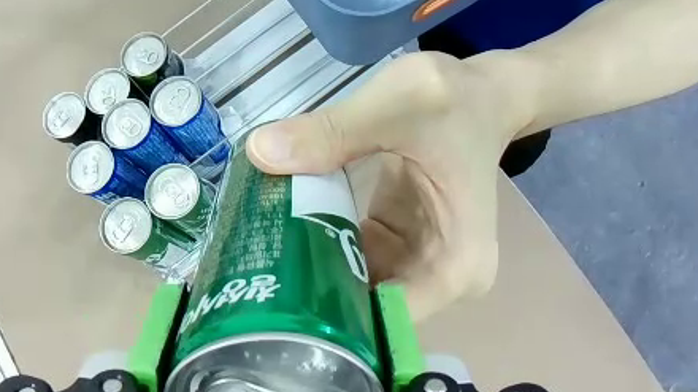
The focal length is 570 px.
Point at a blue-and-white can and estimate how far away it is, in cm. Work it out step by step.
Position in the image: (130, 130)
Endpoints: (124, 155), (159, 128)
Size in the image = √((159 − 124)² + (155 − 128)²) = 44 px
Actual size ≈ 4.2 cm
Distance = focal length × actual size ÷ size in the image = 570 × 4.2 ÷ 44 = 54.4 cm
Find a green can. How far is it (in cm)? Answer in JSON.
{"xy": [272, 389], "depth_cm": 11.6}
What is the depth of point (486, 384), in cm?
53.2
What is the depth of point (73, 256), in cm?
65.6
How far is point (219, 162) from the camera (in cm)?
64.5
